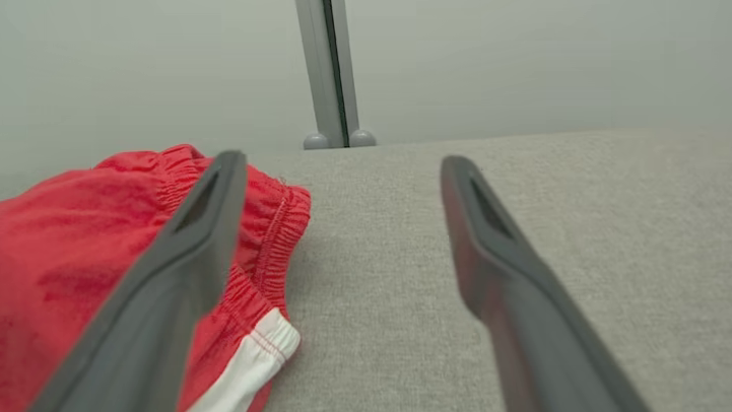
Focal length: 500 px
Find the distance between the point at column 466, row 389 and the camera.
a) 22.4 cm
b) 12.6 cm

a) 22.4 cm

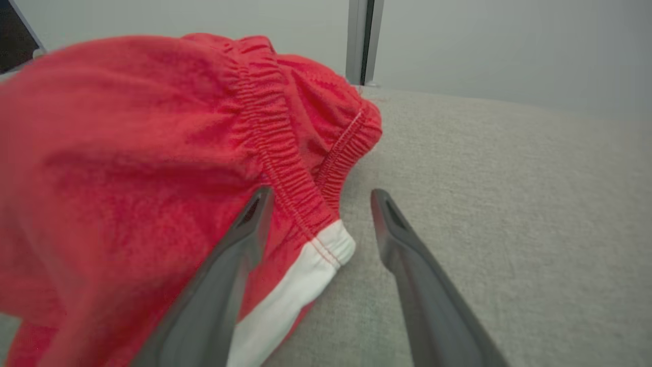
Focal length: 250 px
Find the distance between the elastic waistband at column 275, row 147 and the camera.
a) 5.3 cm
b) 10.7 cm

b) 10.7 cm

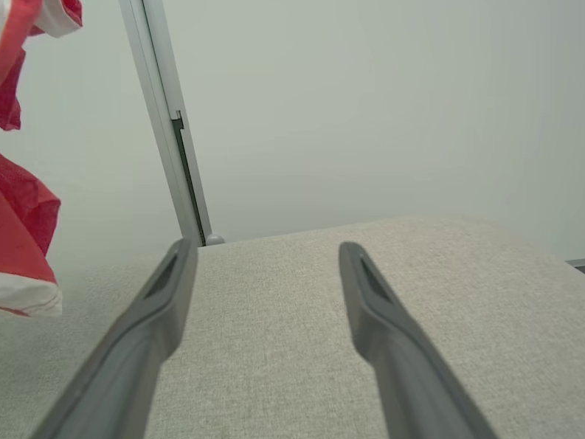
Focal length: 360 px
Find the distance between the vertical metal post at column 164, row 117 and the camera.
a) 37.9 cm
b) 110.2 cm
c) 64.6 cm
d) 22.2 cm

c) 64.6 cm

